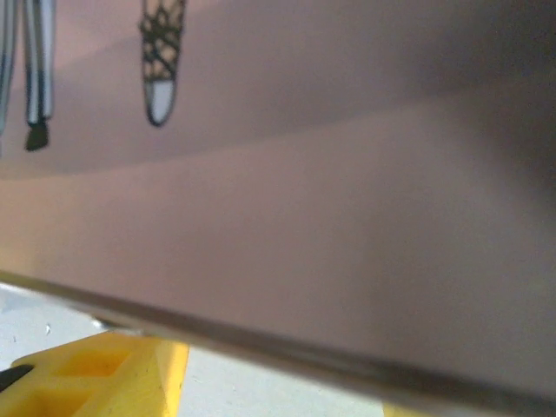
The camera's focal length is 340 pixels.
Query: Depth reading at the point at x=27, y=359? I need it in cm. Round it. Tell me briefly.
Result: Roughly 7 centimetres.
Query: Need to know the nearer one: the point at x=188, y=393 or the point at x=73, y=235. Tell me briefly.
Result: The closer one is the point at x=73, y=235.
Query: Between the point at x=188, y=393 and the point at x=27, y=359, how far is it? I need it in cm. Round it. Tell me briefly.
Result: ~9 centimetres
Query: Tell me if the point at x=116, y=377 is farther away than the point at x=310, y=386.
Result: no
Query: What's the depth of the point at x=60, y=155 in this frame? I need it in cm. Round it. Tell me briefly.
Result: That's 4 centimetres.
